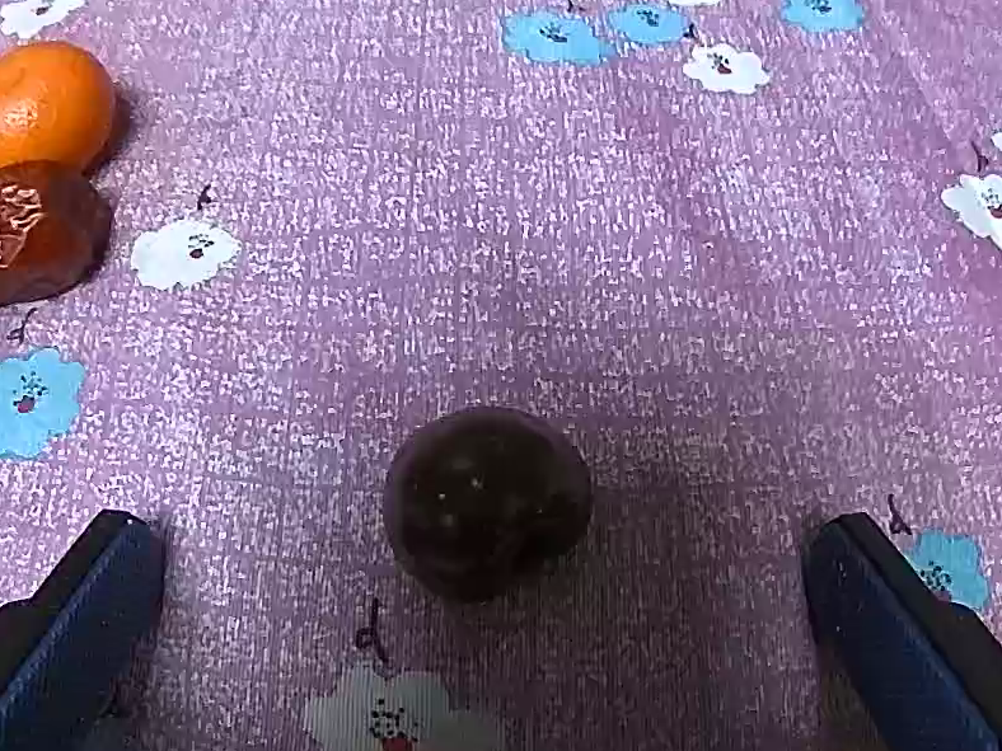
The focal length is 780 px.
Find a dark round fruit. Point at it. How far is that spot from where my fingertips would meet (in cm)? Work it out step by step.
Where the fingertips would meet: at (490, 508), depth ≈ 12.9 cm
Dark round fruit: at (485, 497), depth ≈ 9.7 cm
Ahead = object depth − fingertip depth = 9.7 − 12.9 = -3.2 cm
Right of the fingertips ≈ -0.1 cm
Down from the fingertips ≈ -1.1 cm
Total distance = √(ahead² + right² + down²) = √((-3.2)² + (-0.1)² + (-1.1)²) = 3.4 cm
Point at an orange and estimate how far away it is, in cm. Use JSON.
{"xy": [40, 102], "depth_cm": 13.7}
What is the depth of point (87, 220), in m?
0.135
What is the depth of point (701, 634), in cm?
10.5
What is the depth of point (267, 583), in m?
0.109
